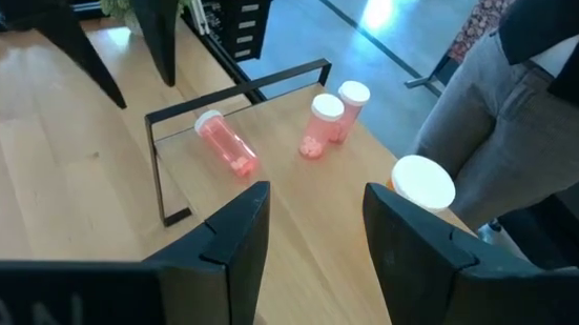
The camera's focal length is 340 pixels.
Prompt: The arm sets a ruler down so it separates the white cap seen at x=421, y=179 from the bottle seen at x=328, y=105. Which side of the ruler is the bottle seen at x=328, y=105 on in the image, right or left?
(A) right (B) left
Response: (B) left

Prompt: Imagine arms parked at each side of the frame. Which arm, left or right, would need to stretch less to reach the white cap seen at x=421, y=179?
(A) right (B) left
Response: (A) right

